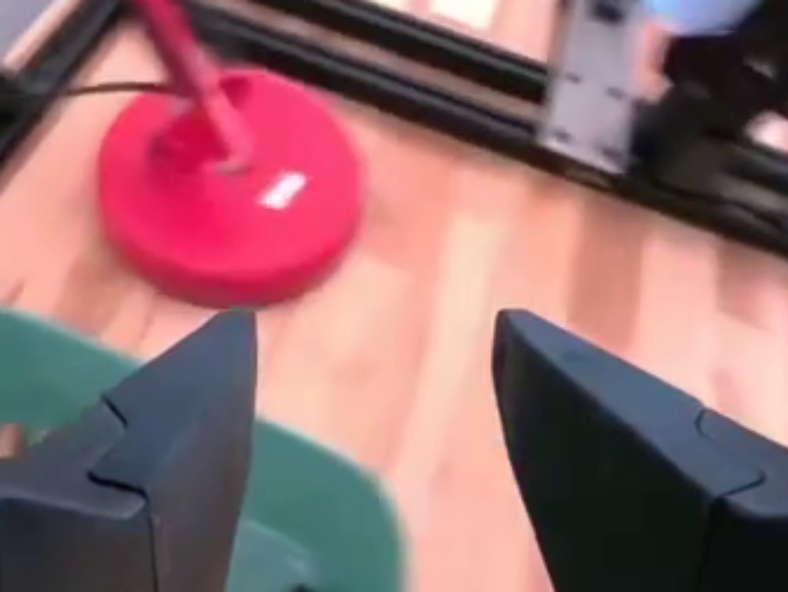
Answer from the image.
pre-approach end effector alignment for the green bin at pixel (1, 398)	140 mm left, 123 mm down.
TCP approach distance the green bin at pixel (1, 398)	172 mm.
